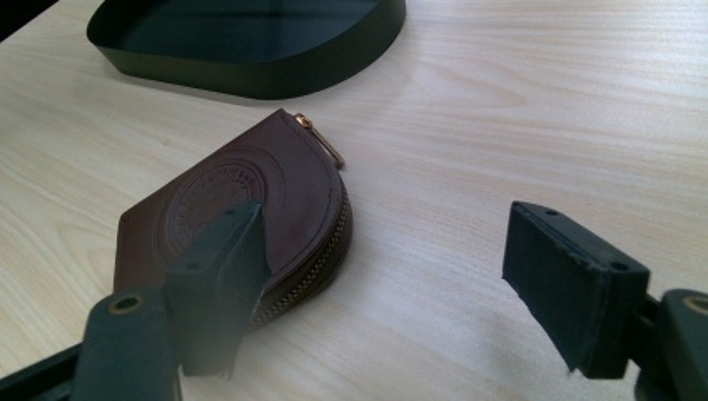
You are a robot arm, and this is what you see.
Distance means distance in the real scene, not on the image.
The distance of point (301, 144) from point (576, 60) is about 15.2 cm.
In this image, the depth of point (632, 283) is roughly 6.3 cm.
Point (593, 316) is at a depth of 6.6 cm.
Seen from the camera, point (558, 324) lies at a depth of 7.6 cm.
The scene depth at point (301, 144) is 16.1 cm.
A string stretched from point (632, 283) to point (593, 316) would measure 0.9 cm.
